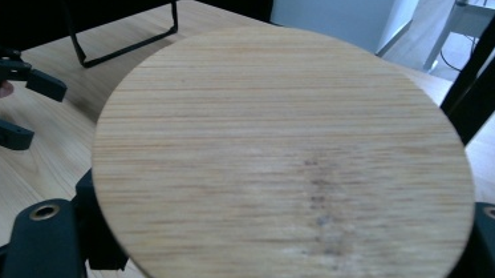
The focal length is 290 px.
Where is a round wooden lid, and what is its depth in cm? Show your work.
Position in the image: (283, 181)
Endpoints: (93, 158), (465, 158)
Apparent size = 465 - 93 = 372 px
Real size ~ 8.7 cm
Distance from the camera = focal length * real size / apparent size = 290 * 8.7 / 372 = 6.8 cm
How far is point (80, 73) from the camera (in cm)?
45.0
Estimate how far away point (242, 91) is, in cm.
7.9
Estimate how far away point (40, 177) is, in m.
0.29
